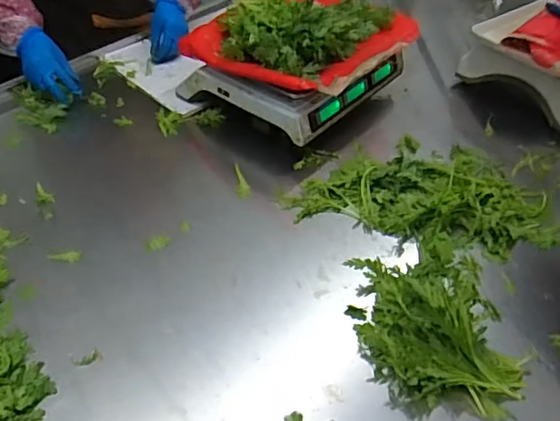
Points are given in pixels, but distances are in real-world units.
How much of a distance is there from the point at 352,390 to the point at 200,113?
590 millimetres

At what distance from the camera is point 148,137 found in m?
0.918

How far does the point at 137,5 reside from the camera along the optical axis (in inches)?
45.07

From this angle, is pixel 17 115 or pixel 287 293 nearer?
pixel 287 293

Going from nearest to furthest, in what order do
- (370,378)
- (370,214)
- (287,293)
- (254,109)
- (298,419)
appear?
1. (298,419)
2. (370,378)
3. (287,293)
4. (370,214)
5. (254,109)

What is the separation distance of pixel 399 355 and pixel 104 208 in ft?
1.568

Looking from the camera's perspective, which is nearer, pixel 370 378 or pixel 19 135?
pixel 370 378

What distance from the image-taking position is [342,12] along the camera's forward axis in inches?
38.01

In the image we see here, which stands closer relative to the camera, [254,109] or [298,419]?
[298,419]

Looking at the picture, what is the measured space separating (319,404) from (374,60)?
1.862 ft

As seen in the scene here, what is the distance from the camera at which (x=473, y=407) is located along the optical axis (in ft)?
1.989

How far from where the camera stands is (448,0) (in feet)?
5.443

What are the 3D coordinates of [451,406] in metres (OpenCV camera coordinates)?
(0.199, 0.229, 0.616)

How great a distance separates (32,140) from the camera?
0.885m

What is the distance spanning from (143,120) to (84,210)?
0.811 ft

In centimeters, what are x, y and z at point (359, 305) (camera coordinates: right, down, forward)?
(10.4, 12.6, 69.1)

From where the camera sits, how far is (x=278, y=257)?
2.417ft

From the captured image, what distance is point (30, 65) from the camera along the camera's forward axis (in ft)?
3.021

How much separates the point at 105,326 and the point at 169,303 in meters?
0.085

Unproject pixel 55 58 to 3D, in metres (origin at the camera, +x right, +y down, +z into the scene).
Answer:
(-0.417, -0.281, 0.945)

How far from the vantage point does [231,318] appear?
2.168 ft

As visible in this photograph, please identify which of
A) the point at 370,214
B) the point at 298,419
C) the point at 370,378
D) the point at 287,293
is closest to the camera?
the point at 298,419

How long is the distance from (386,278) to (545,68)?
488mm
